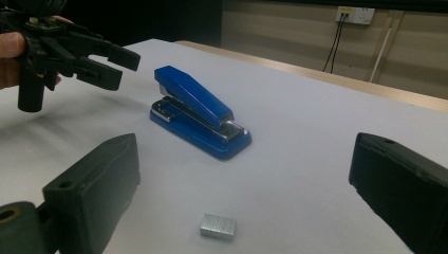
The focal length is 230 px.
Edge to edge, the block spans 15 millimeters.
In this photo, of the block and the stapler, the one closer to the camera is the block.
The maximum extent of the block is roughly 24 millimeters.
